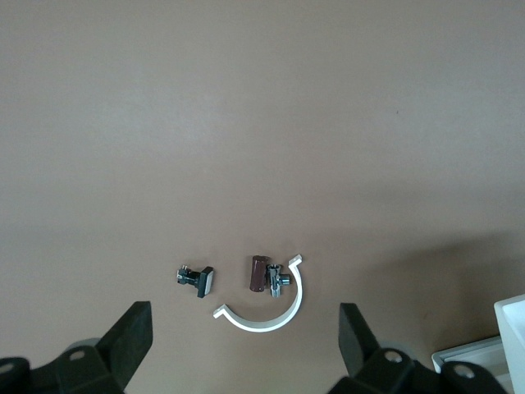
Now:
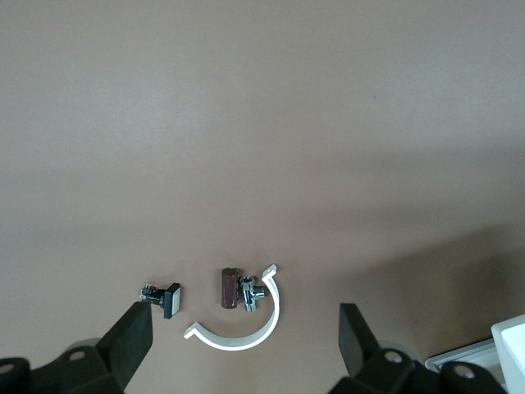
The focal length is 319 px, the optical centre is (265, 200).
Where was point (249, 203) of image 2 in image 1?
[281, 198]
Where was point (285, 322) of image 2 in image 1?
[306, 308]
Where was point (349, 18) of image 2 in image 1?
[379, 44]
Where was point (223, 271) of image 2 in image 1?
[253, 258]
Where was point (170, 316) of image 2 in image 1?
[203, 295]
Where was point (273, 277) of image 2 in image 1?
[297, 265]
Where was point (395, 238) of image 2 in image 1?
[409, 237]
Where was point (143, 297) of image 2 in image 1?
[180, 277]
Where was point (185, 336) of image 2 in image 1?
[214, 316]
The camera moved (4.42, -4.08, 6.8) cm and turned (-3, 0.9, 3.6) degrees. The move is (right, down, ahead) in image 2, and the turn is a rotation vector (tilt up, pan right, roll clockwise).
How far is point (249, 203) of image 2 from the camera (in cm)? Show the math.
In image 1: (281, 198)
Lens distortion: small
Without the rotation = (281, 198) rotated by (3, -0.9, -3.6) degrees = (275, 180)
Shift in x = 275 - 249 = 26 px
Pixels from centre = 275 - 265 = 10 px
Depth = (focal length * move right - pixels from centre * move ahead) / shift = (319 * 4.42 - 10 * 6.8) / 26 = (1409.98 - 68) / 26 = 1341.98 / 26 = 51.6 cm
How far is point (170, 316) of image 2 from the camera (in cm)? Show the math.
In image 1: (203, 295)
Lens distortion: small
Without the rotation = (203, 295) rotated by (3, -0.9, -3.6) degrees = (204, 281)
Shift in y = 281 - 316 = -35 px
Pixels from centre = 281 - 200 = 81 px
Depth = (focal length * move down - pixels from centre * move ahead) / shift = (319 * (-4.08) - 81 * 6.8) / (-35) = (-1301.52 - 550.8) / (-35) = -1852.32 / (-35) = 52.9 cm
